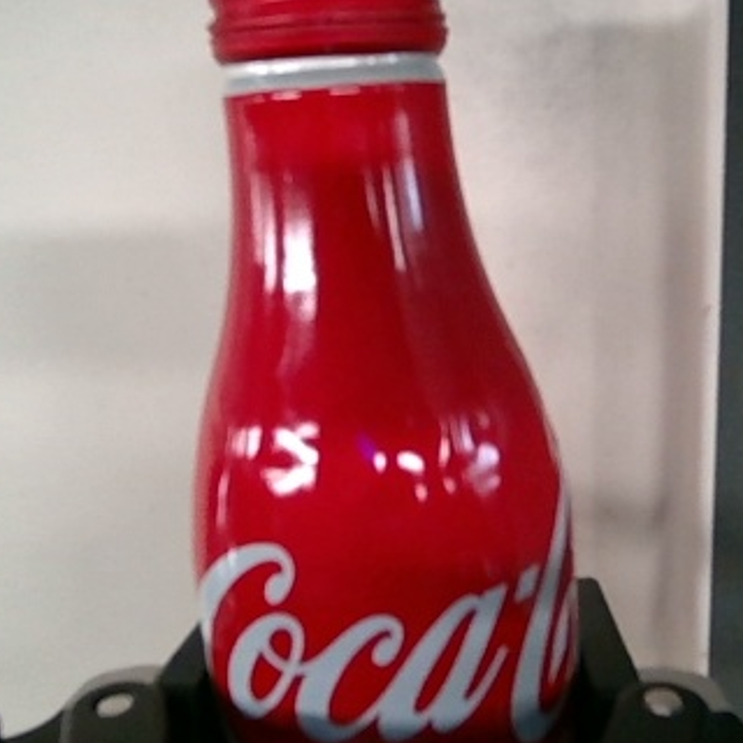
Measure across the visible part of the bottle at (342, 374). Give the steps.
True span ≈ 3.6 cm
Edges: (214, 374), (528, 374)
Span in pixels = 528 - 214 = 314 px
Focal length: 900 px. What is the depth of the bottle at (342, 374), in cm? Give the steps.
Depth = focal length · true span / span in pixels = 900 · 3.6 / 314 = 10.3 cm
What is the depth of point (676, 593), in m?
0.199
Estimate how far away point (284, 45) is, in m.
0.093
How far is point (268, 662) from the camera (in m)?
0.100
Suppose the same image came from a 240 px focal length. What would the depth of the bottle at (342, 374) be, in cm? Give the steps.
Depth = focal length · true span / span in pixels = 240 · 3.6 / 314 = 2.8 cm
